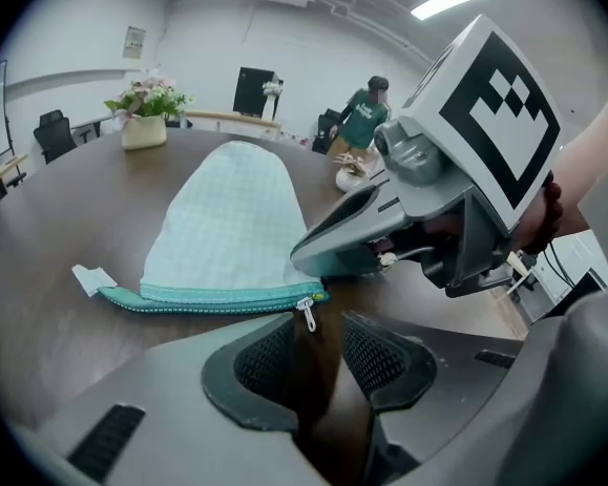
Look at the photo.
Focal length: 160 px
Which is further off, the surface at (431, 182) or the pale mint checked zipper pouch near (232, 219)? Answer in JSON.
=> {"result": "pale mint checked zipper pouch near (232, 219)"}
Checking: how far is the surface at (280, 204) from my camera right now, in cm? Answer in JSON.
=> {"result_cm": 17.4}
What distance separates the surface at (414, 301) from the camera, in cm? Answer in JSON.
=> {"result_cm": 18.3}
